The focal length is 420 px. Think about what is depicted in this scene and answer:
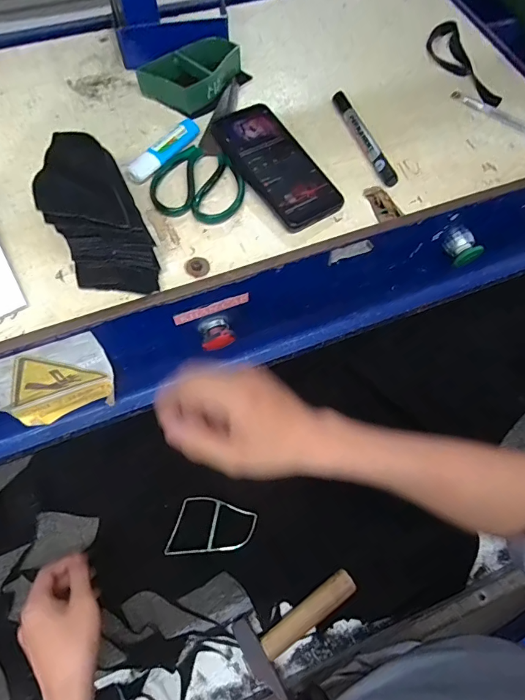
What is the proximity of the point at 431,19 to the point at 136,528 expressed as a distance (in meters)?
0.80

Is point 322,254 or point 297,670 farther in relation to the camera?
point 297,670

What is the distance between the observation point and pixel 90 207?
0.33 meters

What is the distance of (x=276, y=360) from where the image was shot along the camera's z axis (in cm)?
59.6

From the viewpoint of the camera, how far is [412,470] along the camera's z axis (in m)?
0.36

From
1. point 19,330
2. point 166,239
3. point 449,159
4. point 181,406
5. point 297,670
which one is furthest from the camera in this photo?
point 297,670

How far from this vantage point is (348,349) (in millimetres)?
658

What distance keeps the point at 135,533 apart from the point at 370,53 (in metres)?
0.71

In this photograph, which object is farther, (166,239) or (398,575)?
(398,575)

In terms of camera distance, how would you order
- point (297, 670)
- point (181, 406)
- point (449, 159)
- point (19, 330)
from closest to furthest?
point (181, 406) < point (19, 330) < point (449, 159) < point (297, 670)

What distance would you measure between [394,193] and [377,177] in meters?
0.03

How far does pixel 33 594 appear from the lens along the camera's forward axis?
0.43 meters

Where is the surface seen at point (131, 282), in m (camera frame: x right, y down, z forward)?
(-0.123, -0.063, 0.389)

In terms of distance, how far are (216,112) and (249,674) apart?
0.70 meters

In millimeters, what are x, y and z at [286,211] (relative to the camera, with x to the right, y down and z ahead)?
(24, -142, 426)

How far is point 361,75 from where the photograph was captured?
521 mm

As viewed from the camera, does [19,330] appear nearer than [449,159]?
Yes

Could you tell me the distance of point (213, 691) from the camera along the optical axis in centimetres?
53.3

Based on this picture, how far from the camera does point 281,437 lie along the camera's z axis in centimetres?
35.4

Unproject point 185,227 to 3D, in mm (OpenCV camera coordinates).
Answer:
(-79, -127, 429)

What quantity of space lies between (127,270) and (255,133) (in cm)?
21.3

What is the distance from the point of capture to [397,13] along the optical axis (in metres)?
0.57

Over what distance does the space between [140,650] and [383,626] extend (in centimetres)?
32.3
